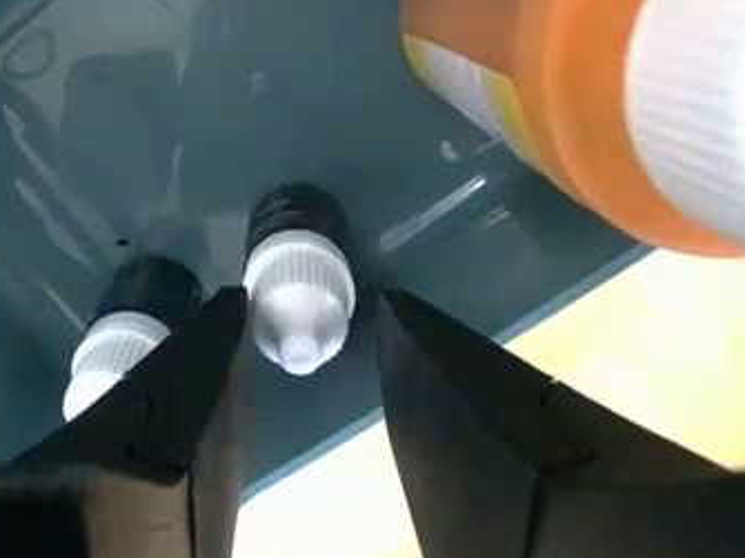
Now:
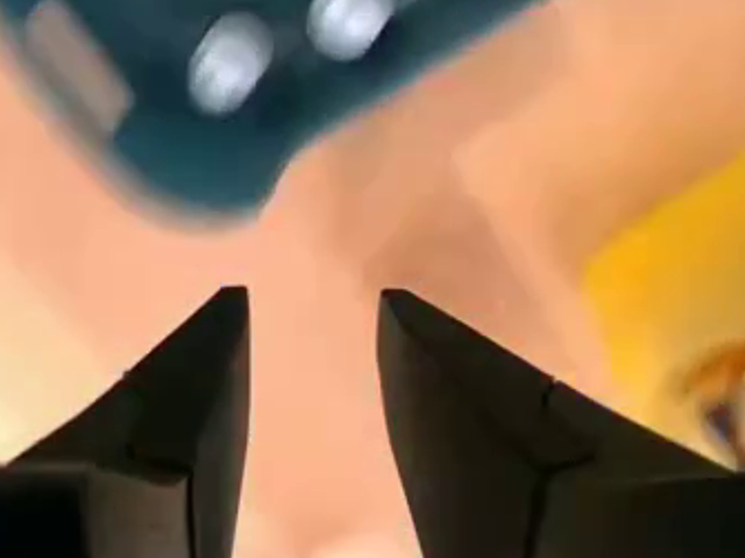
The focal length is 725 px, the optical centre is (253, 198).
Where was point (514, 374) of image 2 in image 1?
on the gripper
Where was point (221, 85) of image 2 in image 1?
hidden
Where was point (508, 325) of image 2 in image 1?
out of view
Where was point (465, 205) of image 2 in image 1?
hidden
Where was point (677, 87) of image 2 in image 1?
out of view
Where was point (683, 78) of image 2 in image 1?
out of view
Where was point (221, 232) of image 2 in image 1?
hidden
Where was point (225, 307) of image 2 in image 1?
on the gripper
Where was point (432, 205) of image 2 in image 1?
hidden
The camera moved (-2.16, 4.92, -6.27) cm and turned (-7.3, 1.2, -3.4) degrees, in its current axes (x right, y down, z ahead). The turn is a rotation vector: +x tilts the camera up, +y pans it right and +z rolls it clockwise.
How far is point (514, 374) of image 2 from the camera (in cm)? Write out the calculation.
Same point in image 1: it moves with the camera, so can't triangulate
Depth by eye ≈ 7.6 cm
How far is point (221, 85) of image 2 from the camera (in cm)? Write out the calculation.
Same point in image 1: hidden, so can't triangulate
Depth by eye ≈ 17.7 cm
